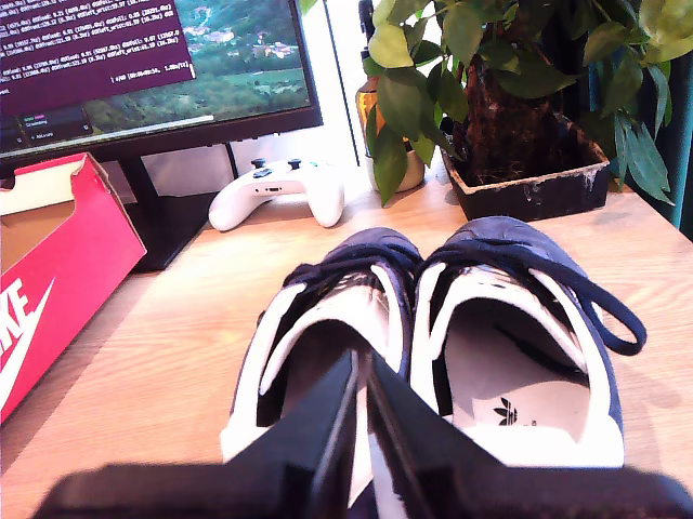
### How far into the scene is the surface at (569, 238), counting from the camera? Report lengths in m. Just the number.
0.403

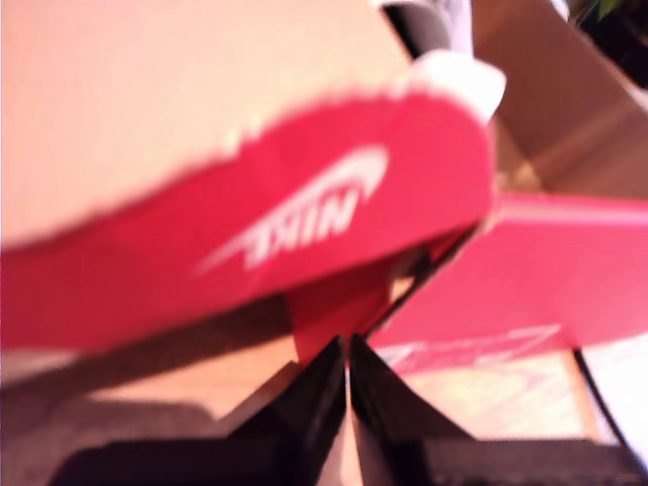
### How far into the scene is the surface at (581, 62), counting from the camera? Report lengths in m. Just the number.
0.296

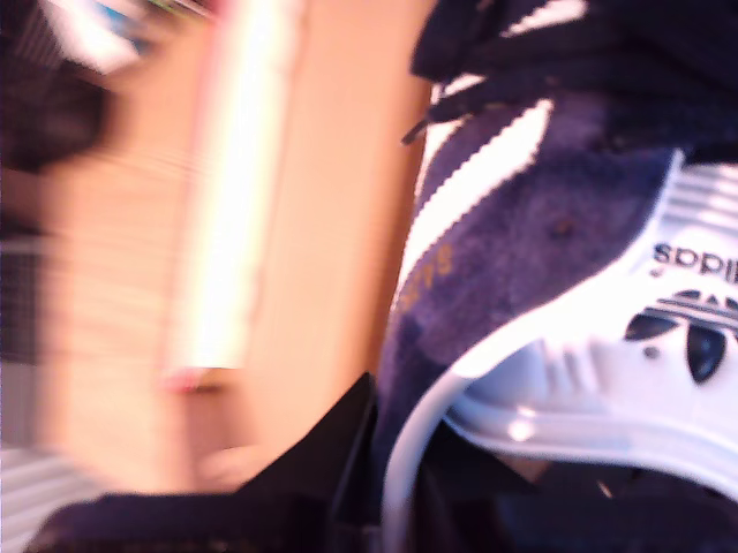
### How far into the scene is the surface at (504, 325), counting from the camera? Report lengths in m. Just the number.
0.073

